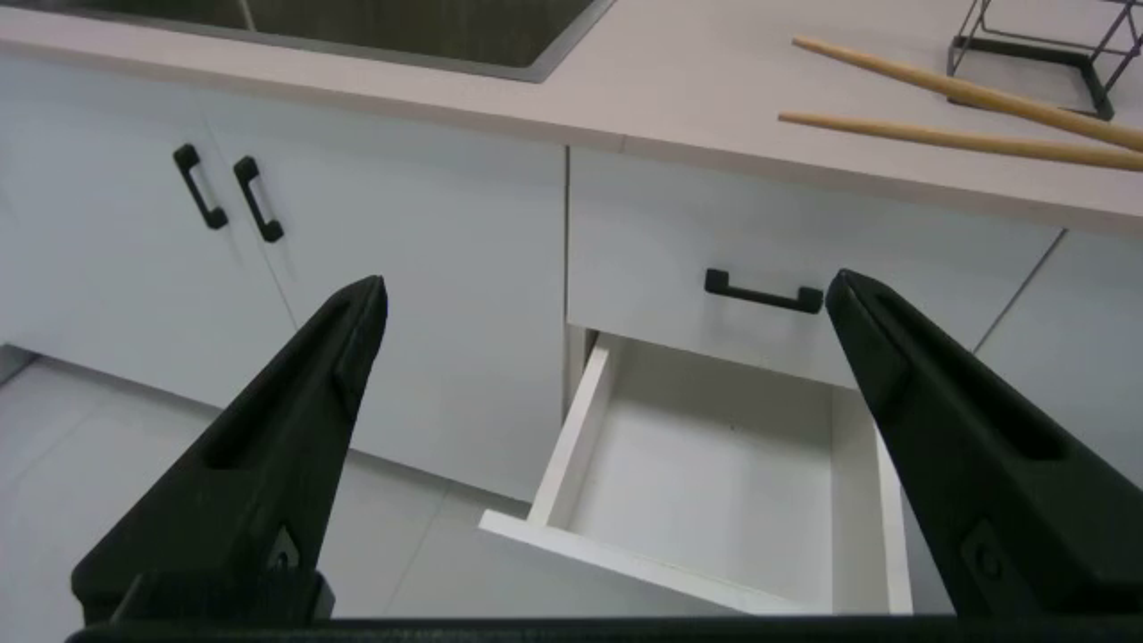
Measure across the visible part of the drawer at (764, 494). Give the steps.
Physical size ≈ 32.3 cm
Endpoints: (557, 446), (902, 526)
Apparent size = √((902 − 557)² + (526 − 446)²) = 354 px
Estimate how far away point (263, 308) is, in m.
0.784
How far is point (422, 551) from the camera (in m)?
0.972
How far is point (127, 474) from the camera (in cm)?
106.2
